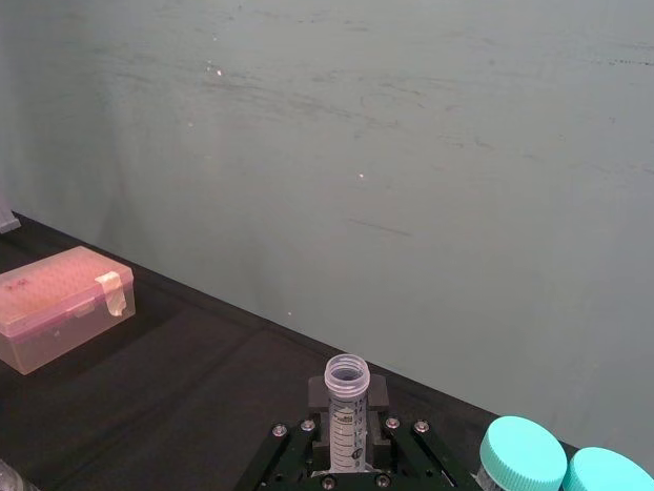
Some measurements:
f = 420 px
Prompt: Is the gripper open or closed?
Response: Closed around a tube

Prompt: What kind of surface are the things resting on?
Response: A black tabletop or cloth

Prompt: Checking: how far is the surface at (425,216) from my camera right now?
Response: 68.8 cm

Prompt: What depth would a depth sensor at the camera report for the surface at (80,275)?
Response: 39.2 cm

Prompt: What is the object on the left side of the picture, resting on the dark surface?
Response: A pink pipette tip box

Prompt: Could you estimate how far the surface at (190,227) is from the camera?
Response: 95.4 cm

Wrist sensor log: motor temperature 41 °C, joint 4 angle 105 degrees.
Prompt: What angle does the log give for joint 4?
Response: 105 degrees

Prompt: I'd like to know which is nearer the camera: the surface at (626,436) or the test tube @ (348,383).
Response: the test tube @ (348,383)

